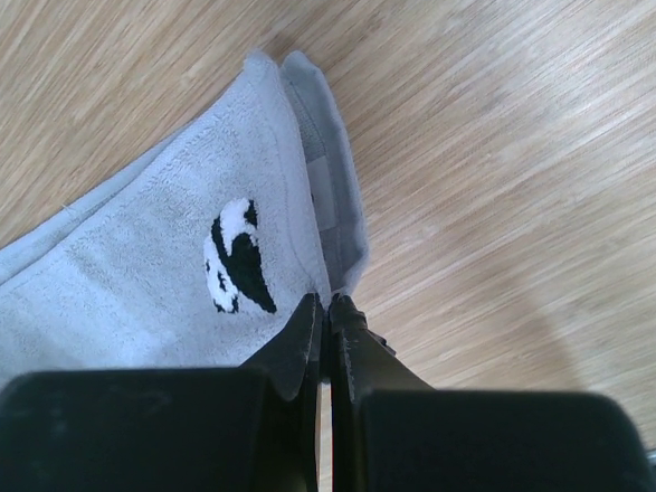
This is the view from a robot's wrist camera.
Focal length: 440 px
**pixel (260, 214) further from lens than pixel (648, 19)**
Yes.

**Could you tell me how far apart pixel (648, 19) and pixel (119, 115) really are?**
Around 8.5 inches.

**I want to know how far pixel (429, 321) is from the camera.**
Around 8.9 inches.

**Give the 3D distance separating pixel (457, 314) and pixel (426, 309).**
Around 0.6 inches.

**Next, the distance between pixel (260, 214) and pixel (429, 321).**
Around 4.0 inches.

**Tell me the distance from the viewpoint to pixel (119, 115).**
Around 7.9 inches.

